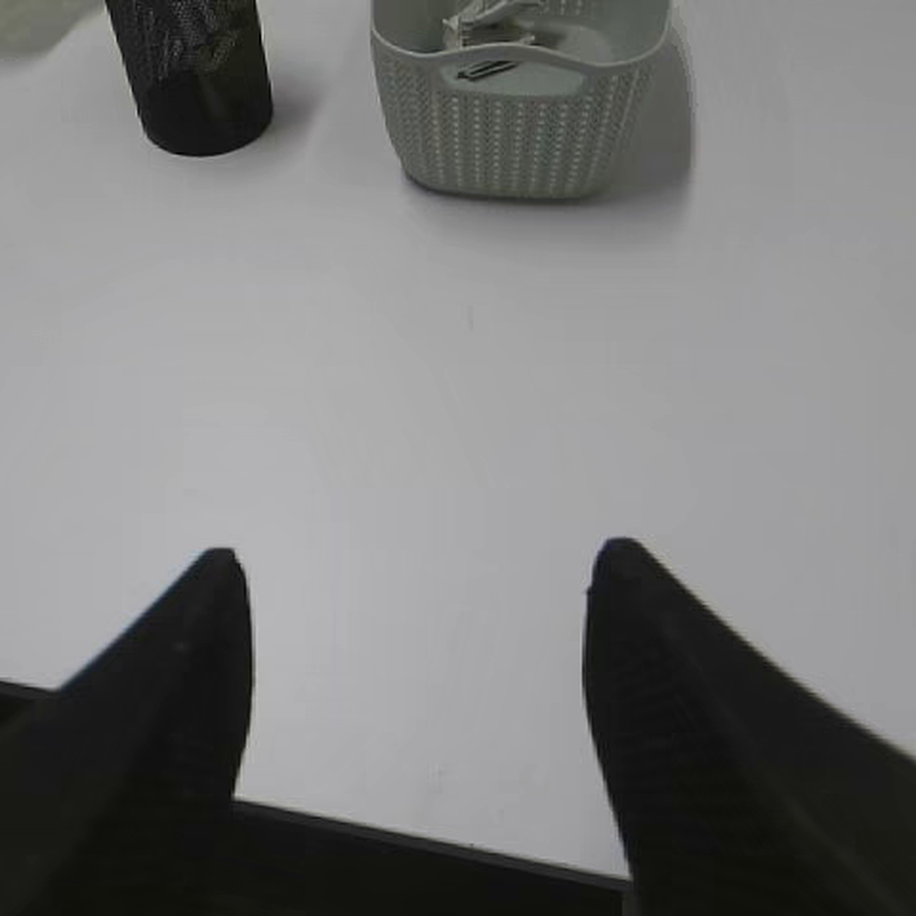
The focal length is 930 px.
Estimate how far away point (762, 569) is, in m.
0.37
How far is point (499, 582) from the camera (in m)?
0.36
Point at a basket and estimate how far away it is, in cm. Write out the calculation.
Position in the image: (539, 132)
Edge pixels: (382, 99), (642, 99)
Apparent size = 642 - 382 = 260 px
Actual size: about 12.6 cm
Depth = focal length * actual size / apparent size = 930 * 12.6 / 260 = 45.1 cm
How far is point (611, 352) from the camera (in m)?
0.44
